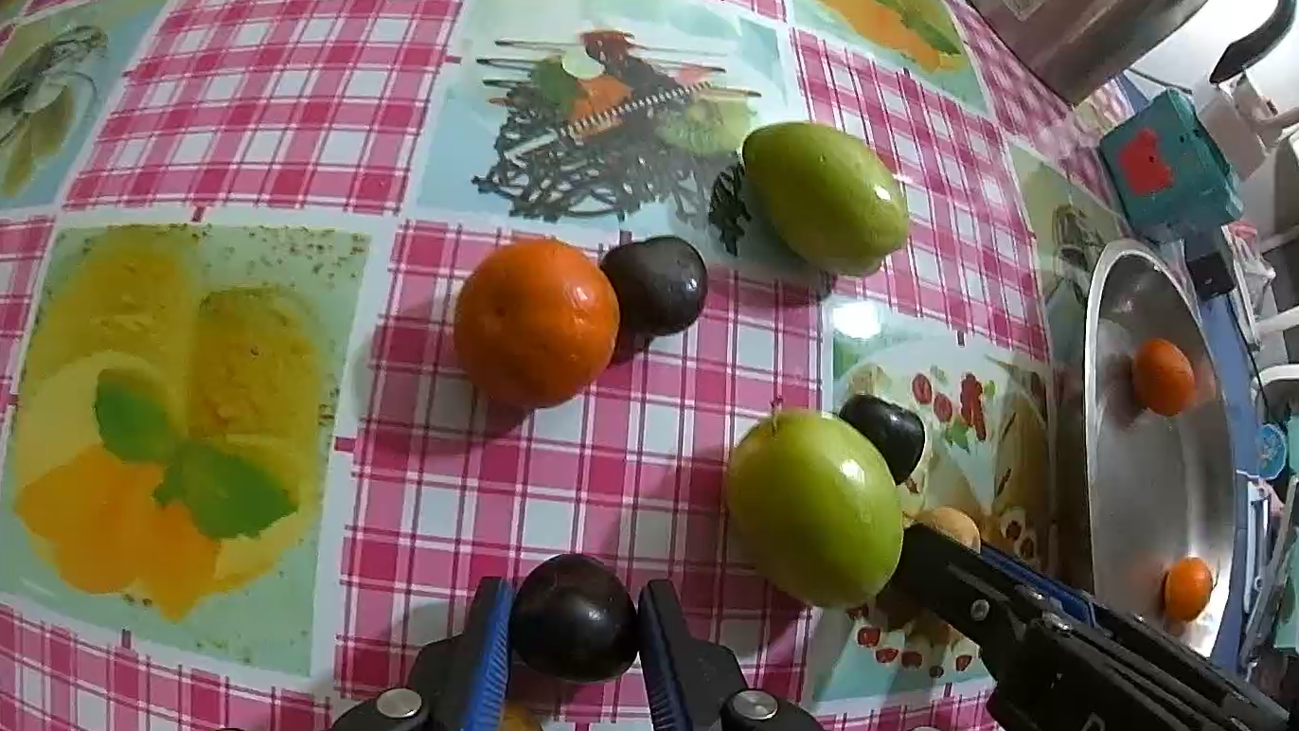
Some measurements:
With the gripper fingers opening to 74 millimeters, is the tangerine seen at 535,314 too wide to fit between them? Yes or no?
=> No.
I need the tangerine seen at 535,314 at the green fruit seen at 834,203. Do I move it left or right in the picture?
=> right
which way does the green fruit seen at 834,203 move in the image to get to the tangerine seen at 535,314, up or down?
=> down
